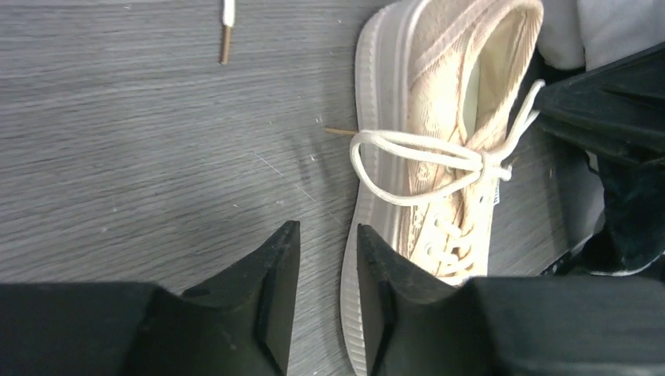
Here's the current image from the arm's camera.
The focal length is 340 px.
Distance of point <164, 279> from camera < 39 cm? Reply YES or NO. YES
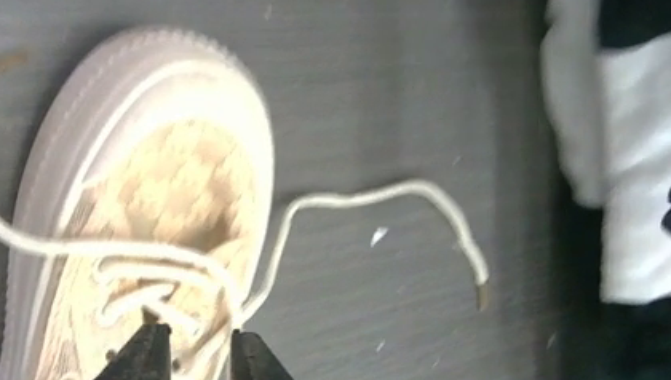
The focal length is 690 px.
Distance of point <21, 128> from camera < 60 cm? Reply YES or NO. YES
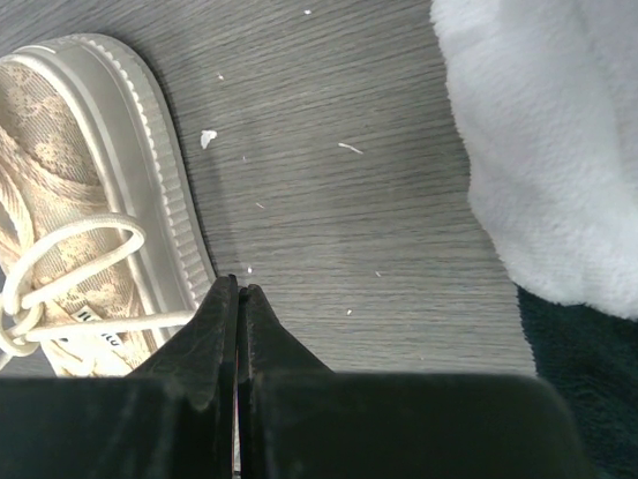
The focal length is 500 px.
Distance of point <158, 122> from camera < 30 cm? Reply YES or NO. YES
